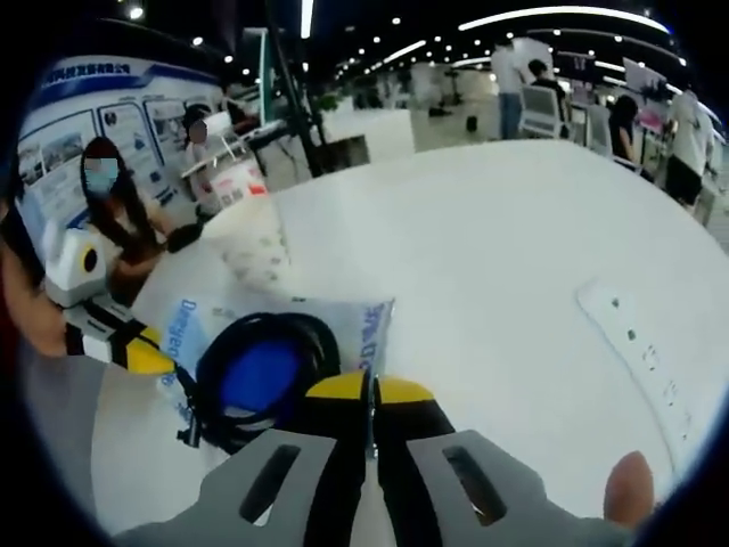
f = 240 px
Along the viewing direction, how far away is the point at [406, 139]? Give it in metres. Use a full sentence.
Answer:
The distance between the lens and the point at [406, 139] is 1.683m.
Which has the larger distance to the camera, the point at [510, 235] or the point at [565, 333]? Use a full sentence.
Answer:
Of the two, the point at [510, 235] and the point at [565, 333], the farther is the point at [510, 235].
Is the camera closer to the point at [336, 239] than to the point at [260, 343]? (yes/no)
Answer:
No
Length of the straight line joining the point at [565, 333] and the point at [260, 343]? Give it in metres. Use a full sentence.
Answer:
From the point at [565, 333] to the point at [260, 343] it is 0.215m.
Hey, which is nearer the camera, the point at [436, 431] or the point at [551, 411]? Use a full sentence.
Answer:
Of the point at [436, 431] and the point at [551, 411], the shallower in depth is the point at [436, 431].
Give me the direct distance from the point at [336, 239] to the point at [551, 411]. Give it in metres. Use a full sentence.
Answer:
The point at [336, 239] and the point at [551, 411] are 0.255m apart.
